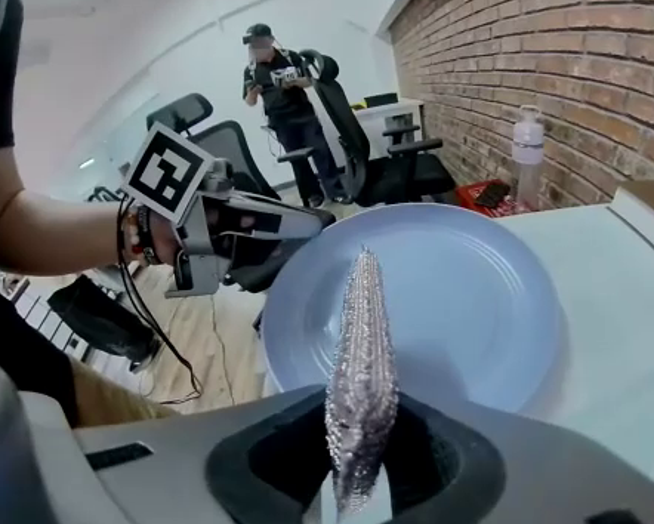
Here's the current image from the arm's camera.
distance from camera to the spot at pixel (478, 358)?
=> About 14.0 centimeters
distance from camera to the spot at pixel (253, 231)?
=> About 22.0 centimeters
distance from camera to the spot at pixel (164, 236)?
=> About 21.1 centimeters
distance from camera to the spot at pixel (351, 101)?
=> About 214.6 centimeters
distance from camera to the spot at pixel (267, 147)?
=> About 256.4 centimeters
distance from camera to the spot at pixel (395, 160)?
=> About 133.7 centimeters
